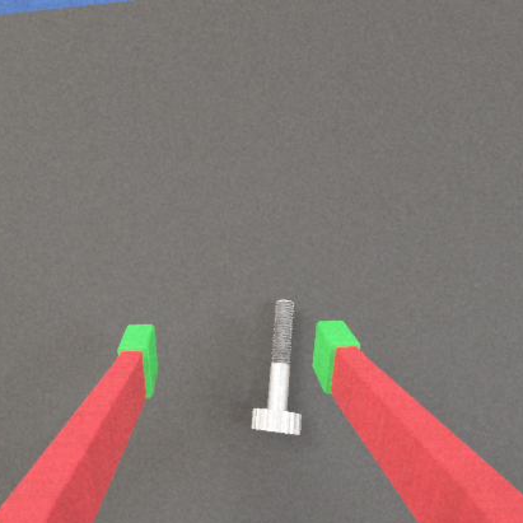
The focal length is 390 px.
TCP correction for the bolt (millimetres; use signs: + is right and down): (24, 32)
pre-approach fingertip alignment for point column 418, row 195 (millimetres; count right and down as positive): (112, -48)
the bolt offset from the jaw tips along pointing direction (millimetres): 24
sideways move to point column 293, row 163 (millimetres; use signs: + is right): 44
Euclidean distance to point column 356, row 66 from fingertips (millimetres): 227
